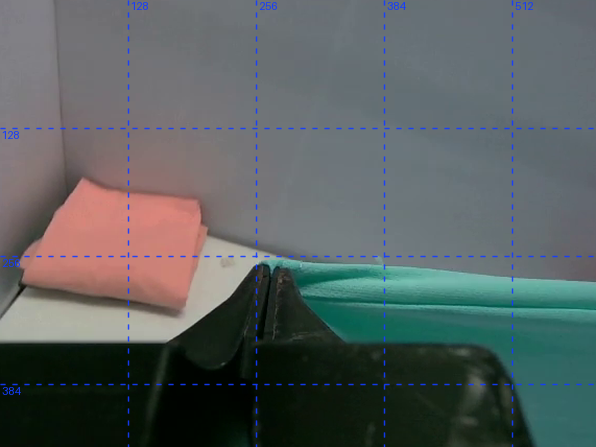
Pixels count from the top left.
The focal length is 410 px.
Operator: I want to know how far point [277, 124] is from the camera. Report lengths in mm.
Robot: 636
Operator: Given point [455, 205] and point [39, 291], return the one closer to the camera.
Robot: point [39, 291]
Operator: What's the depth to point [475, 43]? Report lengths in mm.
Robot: 549
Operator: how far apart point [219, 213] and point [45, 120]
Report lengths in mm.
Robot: 308
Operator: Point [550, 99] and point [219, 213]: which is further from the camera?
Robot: point [219, 213]
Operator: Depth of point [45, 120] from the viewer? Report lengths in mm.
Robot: 601
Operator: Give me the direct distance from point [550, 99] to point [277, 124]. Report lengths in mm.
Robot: 394
